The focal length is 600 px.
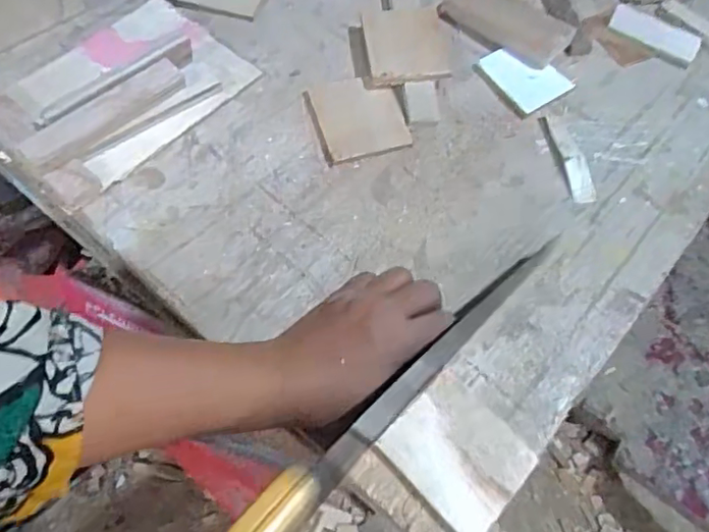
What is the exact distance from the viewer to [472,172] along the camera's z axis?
0.51 metres

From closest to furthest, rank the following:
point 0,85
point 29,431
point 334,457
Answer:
point 29,431 → point 334,457 → point 0,85

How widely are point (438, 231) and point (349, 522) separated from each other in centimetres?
69.3

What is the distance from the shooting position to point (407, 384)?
0.41 meters

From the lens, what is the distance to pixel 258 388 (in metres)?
0.36

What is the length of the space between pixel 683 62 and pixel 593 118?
12.8 cm

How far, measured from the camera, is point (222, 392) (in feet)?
1.14

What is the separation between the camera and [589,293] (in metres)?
0.46

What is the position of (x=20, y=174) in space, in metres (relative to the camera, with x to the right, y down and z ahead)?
(-0.260, -0.071, 0.462)

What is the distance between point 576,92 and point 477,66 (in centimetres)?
9.6

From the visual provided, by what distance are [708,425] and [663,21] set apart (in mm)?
718

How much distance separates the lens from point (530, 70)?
1.838 feet

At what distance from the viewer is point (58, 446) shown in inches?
11.81

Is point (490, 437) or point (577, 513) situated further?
point (577, 513)

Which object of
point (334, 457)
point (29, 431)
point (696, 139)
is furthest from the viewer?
point (696, 139)

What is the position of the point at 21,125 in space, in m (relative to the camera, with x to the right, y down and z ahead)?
(-0.259, -0.109, 0.460)

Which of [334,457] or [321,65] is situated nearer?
[334,457]

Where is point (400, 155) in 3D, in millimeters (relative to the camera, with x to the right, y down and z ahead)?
(39, -93, 505)

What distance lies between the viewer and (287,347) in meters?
0.38

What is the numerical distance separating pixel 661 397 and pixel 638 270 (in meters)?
0.68

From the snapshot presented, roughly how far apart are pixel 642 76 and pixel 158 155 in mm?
456

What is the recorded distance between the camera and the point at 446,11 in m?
0.58
